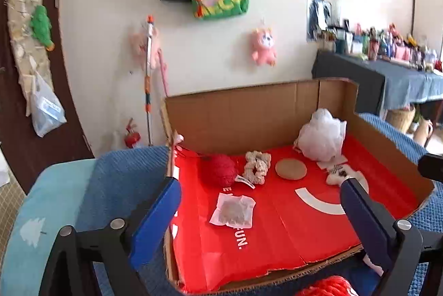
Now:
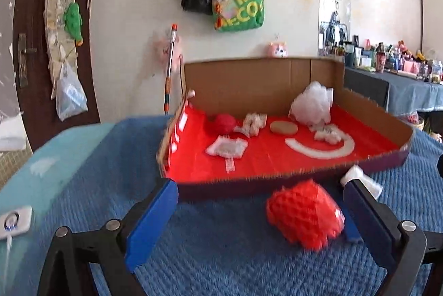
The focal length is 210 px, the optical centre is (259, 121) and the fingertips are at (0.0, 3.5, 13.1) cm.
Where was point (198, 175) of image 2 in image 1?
[209, 260]
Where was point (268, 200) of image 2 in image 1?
out of view
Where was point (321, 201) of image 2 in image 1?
out of view
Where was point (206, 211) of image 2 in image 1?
out of view
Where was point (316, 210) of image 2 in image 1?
out of view
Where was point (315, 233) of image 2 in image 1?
out of view
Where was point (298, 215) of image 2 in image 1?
out of view
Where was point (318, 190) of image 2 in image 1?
[347, 291]
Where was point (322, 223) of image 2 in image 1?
out of view
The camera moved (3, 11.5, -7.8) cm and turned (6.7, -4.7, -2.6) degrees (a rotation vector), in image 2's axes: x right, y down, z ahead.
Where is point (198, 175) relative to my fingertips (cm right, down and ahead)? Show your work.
Same point in image 1: (209, 260)
Lens distortion: too large to triangulate
Estimated depth ≈ 26.5 cm
Right of the camera ≈ -8.1 cm
Down from the camera ≈ 7.2 cm
From the fingertips = (right, down, depth) − fingertips = (-8.1, 7.2, 26.5) − (0.0, 3.5, 13.1) = (-8.1, 3.7, 13.4) cm
Between the fingers? no
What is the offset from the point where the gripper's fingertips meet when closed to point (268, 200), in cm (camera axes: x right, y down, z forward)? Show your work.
Same point in image 1: out of view, so can't triangulate
Estimated depth ≈ 20.5 cm
Right of the camera ≈ 0.9 cm
Down from the camera ≈ 8.1 cm
From the fingertips = (right, down, depth) − fingertips = (0.9, 8.1, 20.5) − (0.0, 3.5, 13.1) = (0.9, 4.6, 7.4) cm
Between the fingers? no
